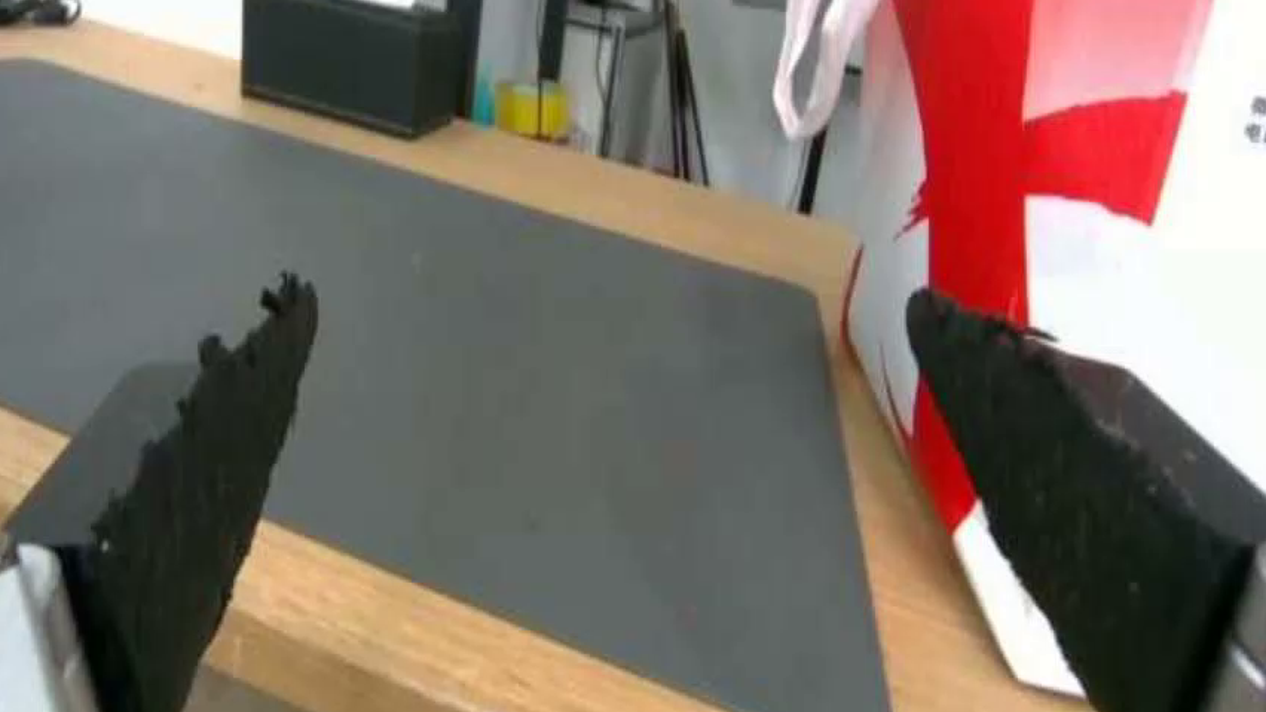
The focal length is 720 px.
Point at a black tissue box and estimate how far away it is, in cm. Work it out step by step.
Pixel: (358, 61)
Edge pixels: (243, 36), (457, 81)
Apparent span = √((457 − 243)² + (81 − 36)²) = 219 px
Real span ≈ 23.6 cm
Distance = focal length × real span / apparent span = 720 × 23.6 / 219 = 77.6 cm
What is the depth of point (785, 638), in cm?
27.4
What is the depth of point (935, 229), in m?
0.298
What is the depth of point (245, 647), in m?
0.255
